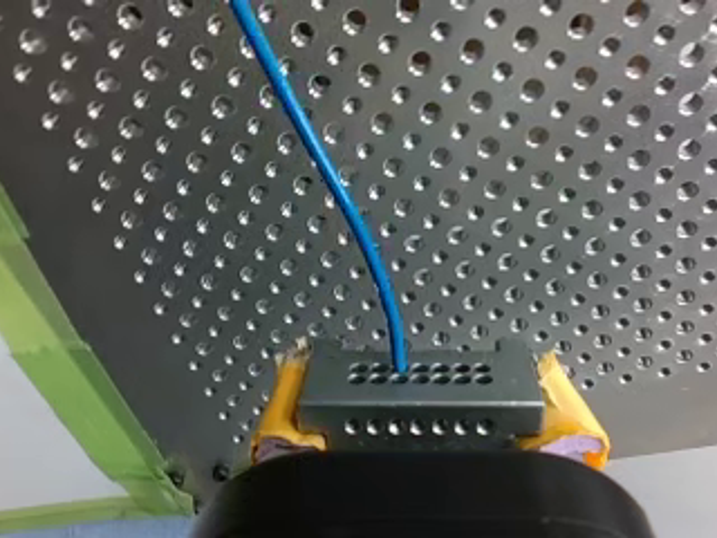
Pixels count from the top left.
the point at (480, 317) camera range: 33 cm.
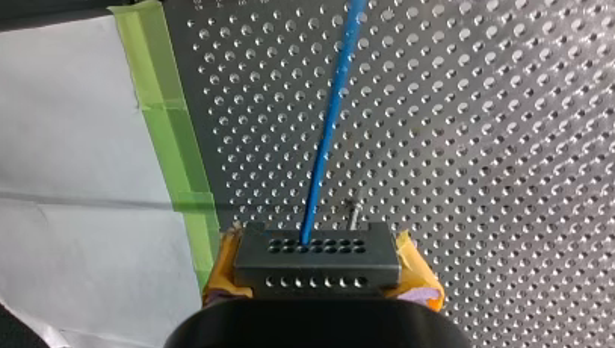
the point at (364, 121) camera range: 41 cm.
